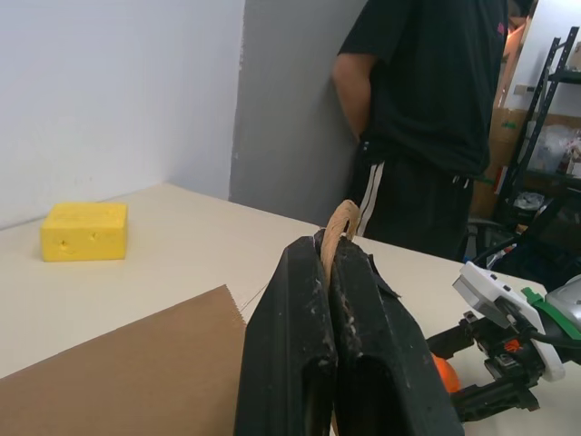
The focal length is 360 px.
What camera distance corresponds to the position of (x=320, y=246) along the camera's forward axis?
83 mm

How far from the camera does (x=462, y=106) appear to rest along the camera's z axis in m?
0.850

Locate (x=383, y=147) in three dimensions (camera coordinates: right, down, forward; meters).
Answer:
(0.228, -0.180, 0.881)

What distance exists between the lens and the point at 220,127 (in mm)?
963

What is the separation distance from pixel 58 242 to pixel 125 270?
0.092 m

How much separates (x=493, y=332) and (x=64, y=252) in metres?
0.499

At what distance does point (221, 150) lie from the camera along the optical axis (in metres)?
1.002

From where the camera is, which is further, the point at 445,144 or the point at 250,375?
the point at 445,144

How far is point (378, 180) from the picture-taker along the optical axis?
89.4cm

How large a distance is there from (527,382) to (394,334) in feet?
0.925

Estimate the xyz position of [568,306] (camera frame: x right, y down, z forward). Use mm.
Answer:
(222, 69, 281)

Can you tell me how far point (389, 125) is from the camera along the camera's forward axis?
33.90 inches

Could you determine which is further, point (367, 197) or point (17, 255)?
point (367, 197)

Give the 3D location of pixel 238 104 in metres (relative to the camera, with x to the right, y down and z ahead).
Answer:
(-0.147, -0.318, 0.979)

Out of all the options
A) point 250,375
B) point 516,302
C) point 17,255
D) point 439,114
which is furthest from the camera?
point 439,114

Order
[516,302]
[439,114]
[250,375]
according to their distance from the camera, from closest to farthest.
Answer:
1. [250,375]
2. [516,302]
3. [439,114]

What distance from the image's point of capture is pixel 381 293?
6.8cm

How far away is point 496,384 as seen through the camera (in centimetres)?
27.1

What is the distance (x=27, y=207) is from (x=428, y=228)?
838 millimetres

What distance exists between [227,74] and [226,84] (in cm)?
2.5

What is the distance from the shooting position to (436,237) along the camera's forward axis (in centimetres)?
91.3

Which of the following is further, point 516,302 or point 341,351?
point 516,302

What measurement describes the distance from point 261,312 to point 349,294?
0.055 ft
